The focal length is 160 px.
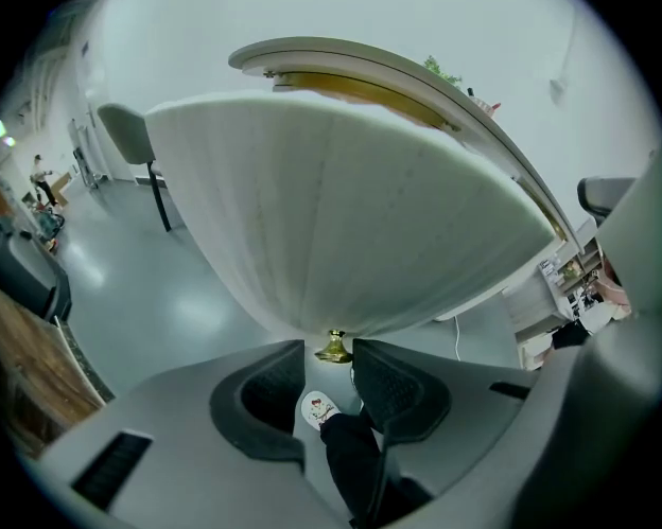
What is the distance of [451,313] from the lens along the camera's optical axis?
730 mm

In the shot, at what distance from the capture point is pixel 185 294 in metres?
0.632

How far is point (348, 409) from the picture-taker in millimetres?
509

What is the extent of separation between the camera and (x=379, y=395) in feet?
0.219

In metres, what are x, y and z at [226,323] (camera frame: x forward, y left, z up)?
(0.616, 0.461, -0.266)

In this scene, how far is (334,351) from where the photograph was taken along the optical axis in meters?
0.100

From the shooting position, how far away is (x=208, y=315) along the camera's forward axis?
0.614 m

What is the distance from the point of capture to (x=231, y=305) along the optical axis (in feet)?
2.183

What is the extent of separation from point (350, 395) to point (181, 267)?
3.445 ft

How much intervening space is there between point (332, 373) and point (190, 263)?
3.017 feet

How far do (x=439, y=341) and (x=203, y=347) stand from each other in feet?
3.875

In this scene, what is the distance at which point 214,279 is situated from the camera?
71.5 cm

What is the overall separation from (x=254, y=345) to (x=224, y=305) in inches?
9.31

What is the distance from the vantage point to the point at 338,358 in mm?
99

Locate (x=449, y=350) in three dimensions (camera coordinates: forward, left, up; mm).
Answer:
(745, -681, -499)

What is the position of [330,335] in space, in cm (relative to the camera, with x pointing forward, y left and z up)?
(10.3, 0.0, -4.8)
